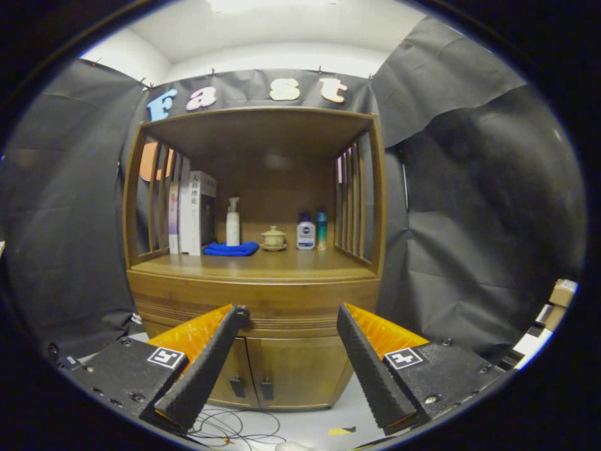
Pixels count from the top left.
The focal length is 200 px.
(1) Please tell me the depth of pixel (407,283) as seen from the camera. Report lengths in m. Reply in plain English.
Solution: Close to 0.86 metres.
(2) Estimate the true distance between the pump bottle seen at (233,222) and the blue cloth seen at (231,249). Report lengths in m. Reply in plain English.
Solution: Around 0.13 metres, point to point.
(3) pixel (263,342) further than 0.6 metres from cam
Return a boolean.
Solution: false
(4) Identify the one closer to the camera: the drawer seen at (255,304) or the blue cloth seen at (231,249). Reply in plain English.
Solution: It's the drawer.
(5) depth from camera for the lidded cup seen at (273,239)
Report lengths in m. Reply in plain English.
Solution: I'd estimate 0.63 metres.
